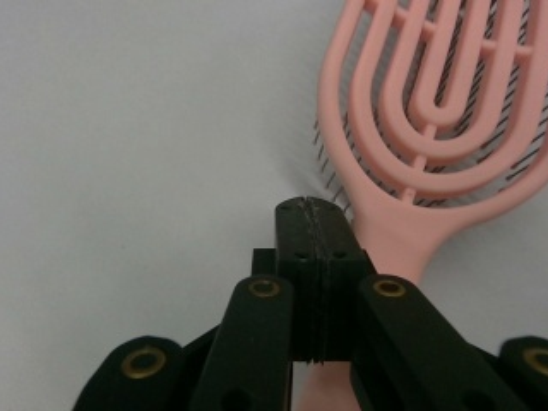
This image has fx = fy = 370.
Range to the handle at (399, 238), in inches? 3.2
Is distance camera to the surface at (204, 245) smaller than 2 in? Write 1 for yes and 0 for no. 0
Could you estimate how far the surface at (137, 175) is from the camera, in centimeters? 13.7
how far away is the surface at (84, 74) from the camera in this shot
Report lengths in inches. 6.0
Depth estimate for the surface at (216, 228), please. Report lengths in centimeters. 12.9
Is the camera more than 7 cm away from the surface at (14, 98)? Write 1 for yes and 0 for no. 1
